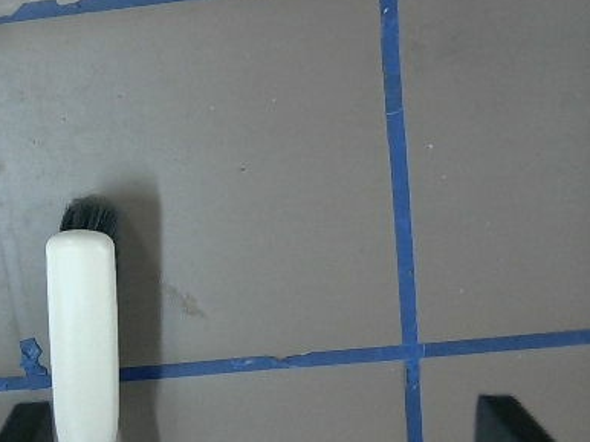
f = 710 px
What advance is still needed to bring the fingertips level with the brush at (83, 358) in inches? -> Approximately 9.4 inches
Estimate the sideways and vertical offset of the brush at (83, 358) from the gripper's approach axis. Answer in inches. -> 3.3 inches to the left and 3.3 inches down
